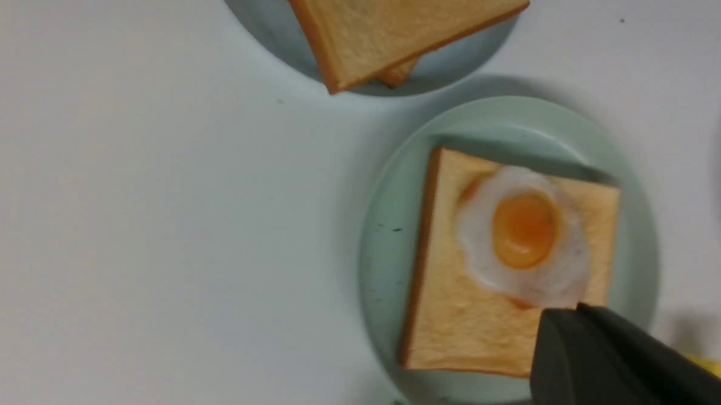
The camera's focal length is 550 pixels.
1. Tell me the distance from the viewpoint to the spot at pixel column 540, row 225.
29 cm
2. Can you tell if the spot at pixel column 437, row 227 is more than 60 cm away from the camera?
No
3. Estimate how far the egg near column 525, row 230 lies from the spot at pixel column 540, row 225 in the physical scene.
1 cm
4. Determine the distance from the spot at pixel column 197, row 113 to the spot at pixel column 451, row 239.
15 cm
